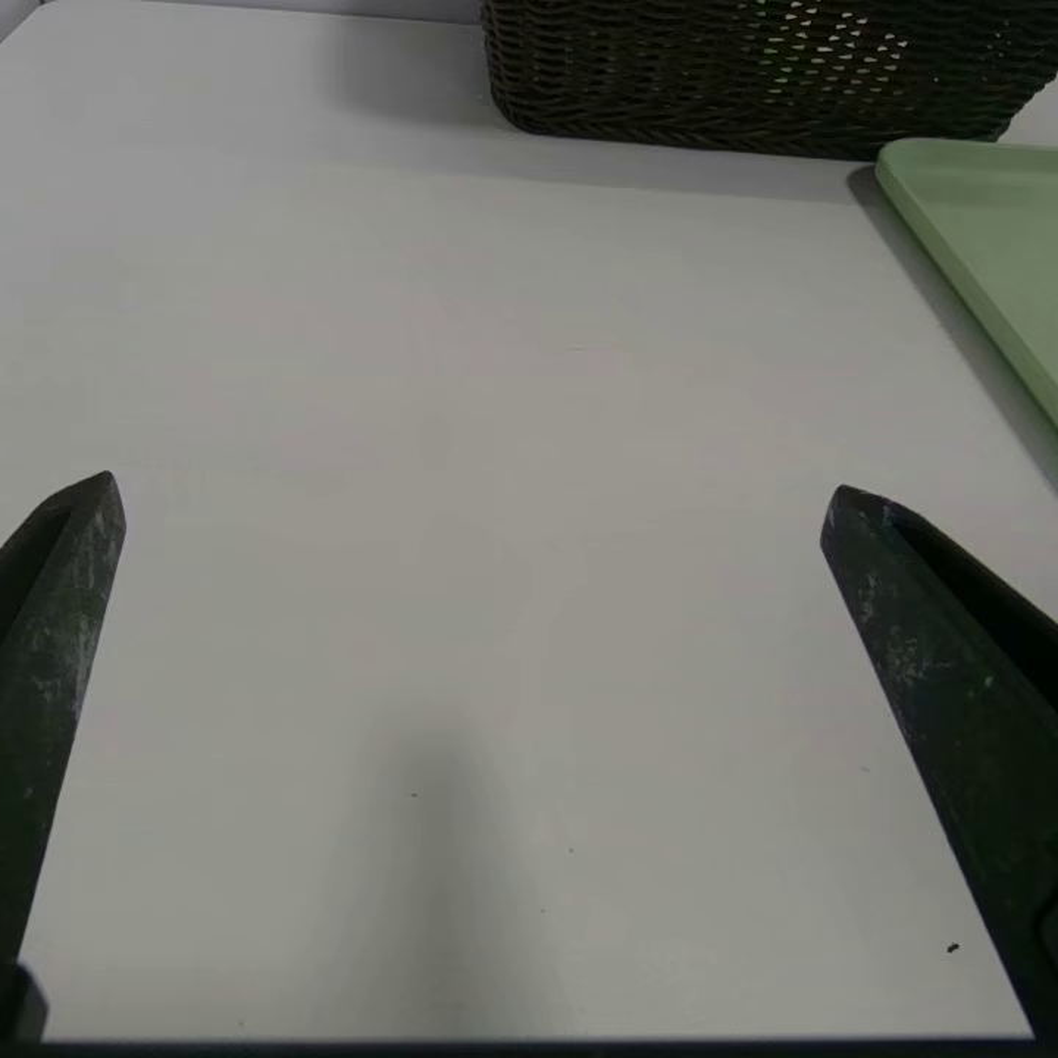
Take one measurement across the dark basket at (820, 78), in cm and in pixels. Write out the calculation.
Real span ~ 24.1 cm
Edge pixels: (490, 79), (1049, 79)
Span in pixels = 1049 - 490 = 559 px
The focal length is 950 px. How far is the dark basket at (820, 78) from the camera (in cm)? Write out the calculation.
Distance = focal length * real span / span in pixels = 950 * 24.1 / 559 = 41.0 cm
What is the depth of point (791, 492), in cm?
26.9
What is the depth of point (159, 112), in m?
0.44
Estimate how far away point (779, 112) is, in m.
0.42
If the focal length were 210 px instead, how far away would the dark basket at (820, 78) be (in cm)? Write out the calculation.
Distance = focal length * real span / span in pixels = 210 * 24.1 / 559 = 9.1 cm
